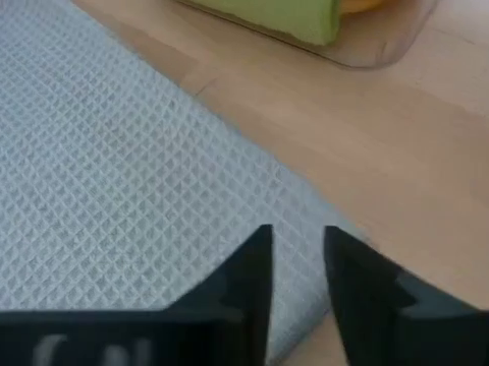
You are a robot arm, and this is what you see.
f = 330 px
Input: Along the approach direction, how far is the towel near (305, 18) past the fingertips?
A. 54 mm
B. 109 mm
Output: B
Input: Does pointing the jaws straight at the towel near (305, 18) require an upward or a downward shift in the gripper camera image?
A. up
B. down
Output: A
